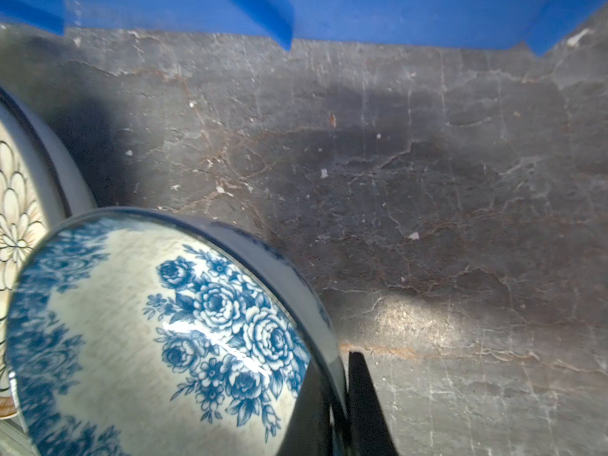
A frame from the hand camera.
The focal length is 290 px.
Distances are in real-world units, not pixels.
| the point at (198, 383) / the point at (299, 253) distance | 72 mm |
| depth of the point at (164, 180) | 188 mm |
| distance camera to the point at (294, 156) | 149 mm |
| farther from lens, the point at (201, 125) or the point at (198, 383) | the point at (201, 125) |
